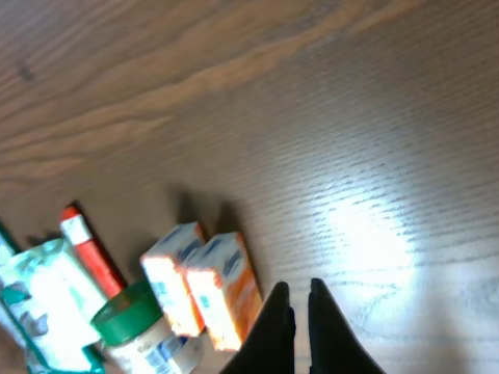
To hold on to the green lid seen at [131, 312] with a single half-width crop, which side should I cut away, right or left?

right

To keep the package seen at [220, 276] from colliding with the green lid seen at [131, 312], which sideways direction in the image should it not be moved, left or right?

left

